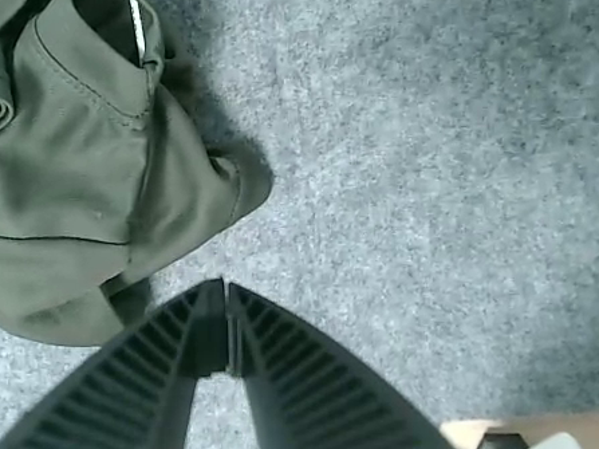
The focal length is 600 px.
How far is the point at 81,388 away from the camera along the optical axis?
9.6 centimetres

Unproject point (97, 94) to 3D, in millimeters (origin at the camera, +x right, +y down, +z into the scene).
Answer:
(-71, -46, 208)

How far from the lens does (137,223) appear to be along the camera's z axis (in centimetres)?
23.2

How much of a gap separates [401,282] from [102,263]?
11.8 cm

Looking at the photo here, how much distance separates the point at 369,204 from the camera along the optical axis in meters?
0.25

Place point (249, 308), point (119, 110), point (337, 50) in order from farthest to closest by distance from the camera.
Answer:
point (337, 50), point (119, 110), point (249, 308)

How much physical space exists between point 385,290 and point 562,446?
87mm

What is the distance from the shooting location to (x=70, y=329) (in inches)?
9.53

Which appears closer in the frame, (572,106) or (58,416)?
(58,416)

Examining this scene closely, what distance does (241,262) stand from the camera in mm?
260

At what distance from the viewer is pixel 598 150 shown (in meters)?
0.23

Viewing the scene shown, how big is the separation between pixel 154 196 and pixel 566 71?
161 mm

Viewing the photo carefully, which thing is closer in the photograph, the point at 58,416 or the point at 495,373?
the point at 58,416

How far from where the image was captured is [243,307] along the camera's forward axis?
0.12 metres

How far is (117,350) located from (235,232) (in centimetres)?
15.4

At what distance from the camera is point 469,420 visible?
0.815ft

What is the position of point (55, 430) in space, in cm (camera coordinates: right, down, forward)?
(-3.5, 3.0, 8.7)

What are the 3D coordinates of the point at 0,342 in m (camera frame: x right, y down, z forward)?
(-0.146, 0.058, 0.291)

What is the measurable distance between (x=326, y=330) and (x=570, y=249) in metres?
0.10

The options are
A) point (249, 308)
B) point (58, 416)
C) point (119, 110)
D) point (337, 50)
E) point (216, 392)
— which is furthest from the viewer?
point (216, 392)

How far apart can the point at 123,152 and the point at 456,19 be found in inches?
5.28

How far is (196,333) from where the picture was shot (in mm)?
117
